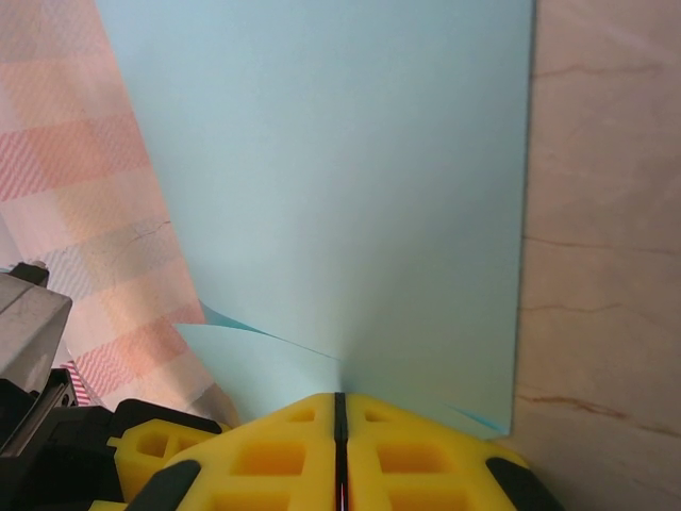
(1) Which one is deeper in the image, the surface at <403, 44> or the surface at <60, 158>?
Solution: The surface at <60, 158>
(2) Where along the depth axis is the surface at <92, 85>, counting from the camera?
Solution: 0.132 meters
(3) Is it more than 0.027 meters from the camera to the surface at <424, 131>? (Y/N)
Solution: Y
